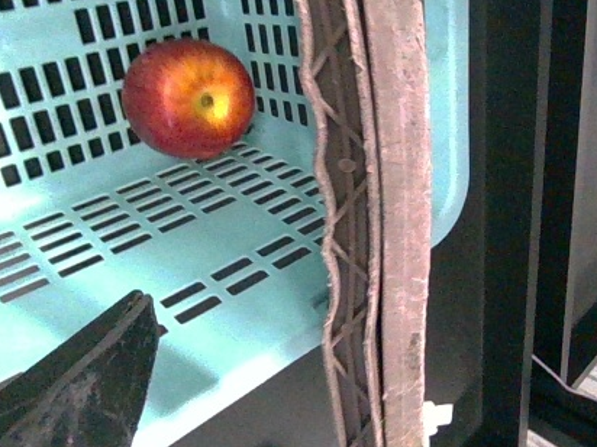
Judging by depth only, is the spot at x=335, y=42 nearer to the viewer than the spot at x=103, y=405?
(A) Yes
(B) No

B

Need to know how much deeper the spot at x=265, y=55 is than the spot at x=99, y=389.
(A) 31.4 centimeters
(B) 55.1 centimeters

A

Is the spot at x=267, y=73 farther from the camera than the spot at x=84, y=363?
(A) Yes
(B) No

A

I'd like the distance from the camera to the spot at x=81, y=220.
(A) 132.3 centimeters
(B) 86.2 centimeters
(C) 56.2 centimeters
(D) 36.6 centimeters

D

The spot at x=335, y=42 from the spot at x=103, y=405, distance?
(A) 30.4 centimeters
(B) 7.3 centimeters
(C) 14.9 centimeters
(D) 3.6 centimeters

B

